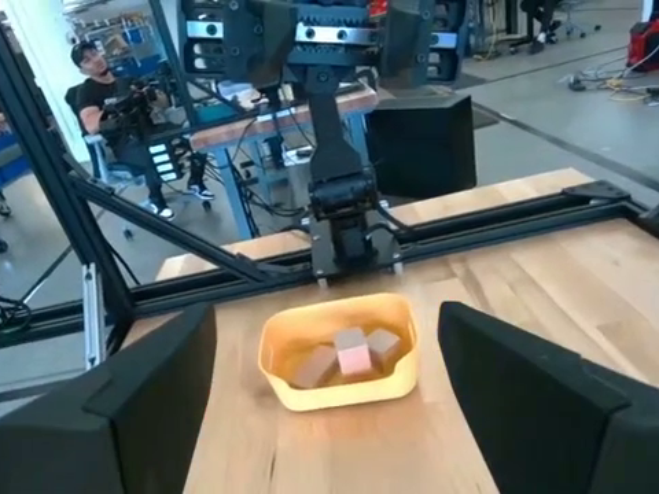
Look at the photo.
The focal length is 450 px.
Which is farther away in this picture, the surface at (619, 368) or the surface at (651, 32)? the surface at (651, 32)
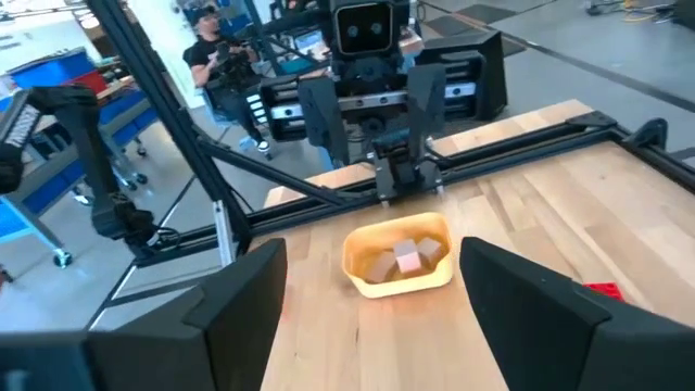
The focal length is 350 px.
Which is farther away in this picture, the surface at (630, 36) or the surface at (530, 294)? the surface at (630, 36)
